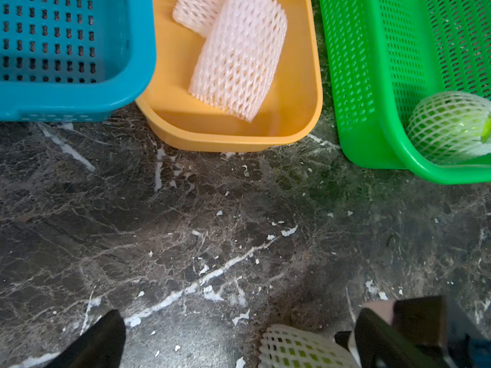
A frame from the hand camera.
1. What's the straight-line gap from fingertip to the yellow tub at pixel x=273, y=129?
About 201 mm.
2. What's the straight-line gap from fingertip to the blue basket at pixel x=17, y=49?
About 264 mm.
